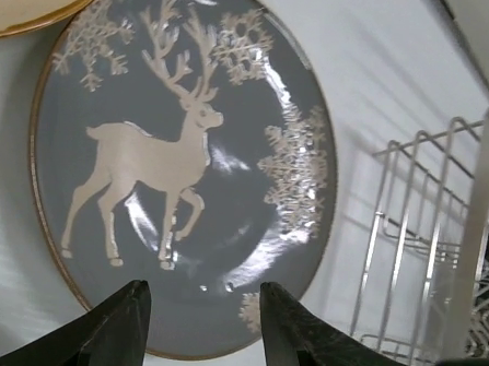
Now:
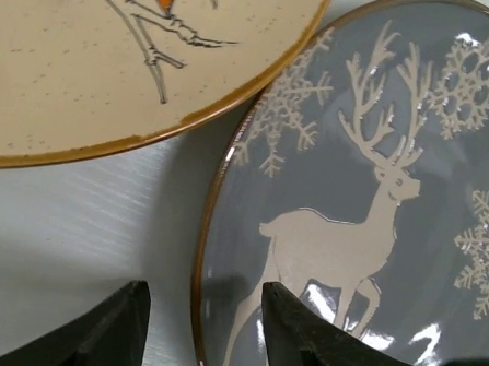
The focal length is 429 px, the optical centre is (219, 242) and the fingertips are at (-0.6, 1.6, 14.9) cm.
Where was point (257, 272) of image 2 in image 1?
[89, 167]
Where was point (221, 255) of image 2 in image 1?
[53, 146]
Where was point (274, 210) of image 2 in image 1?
[97, 118]
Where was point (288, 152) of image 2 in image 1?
[104, 74]
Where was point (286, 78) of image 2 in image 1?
[90, 13]
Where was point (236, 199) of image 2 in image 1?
[62, 102]
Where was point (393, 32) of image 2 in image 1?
out of view
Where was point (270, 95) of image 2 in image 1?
[79, 24]
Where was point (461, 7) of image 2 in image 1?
out of view
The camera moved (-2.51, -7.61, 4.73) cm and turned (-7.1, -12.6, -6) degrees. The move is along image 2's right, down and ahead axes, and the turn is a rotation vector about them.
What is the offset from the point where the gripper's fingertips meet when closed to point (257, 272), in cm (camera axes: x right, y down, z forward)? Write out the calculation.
Match in image 1: (89, 167)
Lens distortion: small
Without the rotation = (89, 167) rotated by (7.1, 12.6, 6) degrees = (196, 106)
Disparity in y = 106 − 272 = -166 px
Pixels from centre = 106 − 242 = -136 px
Depth = (focal length × move down − pixels from centre × move ahead) ÷ disparity = (429 × (-7.61) − (-136) × 4.73) ÷ (-166) = (-3264.69 − (-643.28)) ÷ (-166) = -2621.41 ÷ (-166) = 15.8 cm
Right of the camera = (x − centre x) × depth ÷ focal length = (257 − 219) × 15.8 ÷ 429 = 1.4 cm
Down from the camera = (y − centre y) × depth ÷ focal length = (272 − 242) × 15.8 ÷ 429 = 1.1 cm
From the fingertips = (right, down, depth) − fingertips = (1.4, 1.1, 15.8) − (-0.6, 1.6, 14.9) = (2.0, -0.5, 0.9) cm
Between the fingers? maybe
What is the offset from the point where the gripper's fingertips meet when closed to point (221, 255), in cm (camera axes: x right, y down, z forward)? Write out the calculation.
Match in image 1: (53, 146)
Lens distortion: small
Without the rotation = (53, 146) rotated by (7.1, 12.6, 6) degrees = (164, 83)
Disparity in y = 83 − 255 = -172 px
Pixels from centre = 83 − 242 = -159 px
Depth = (focal length × move down − pixels from centre × move ahead) ÷ disparity = (429 × (-7.61) − (-159) × 4.73) ÷ (-172) = (-3264.69 − (-752.07)) ÷ (-172) = -2512.62 ÷ (-172) = 14.6 cm
Right of the camera = (x − centre x) × depth ÷ focal length = (221 − 219) × 14.6 ÷ 429 = 0.1 cm
Down from the camera = (y − centre y) × depth ÷ focal length = (255 − 242) × 14.6 ÷ 429 = 0.4 cm
From the fingertips = (right, down, depth) − fingertips = (0.1, 0.4, 14.6) − (-0.6, 1.6, 14.9) = (0.7, -1.2, -0.3) cm
Between the fingers? maybe
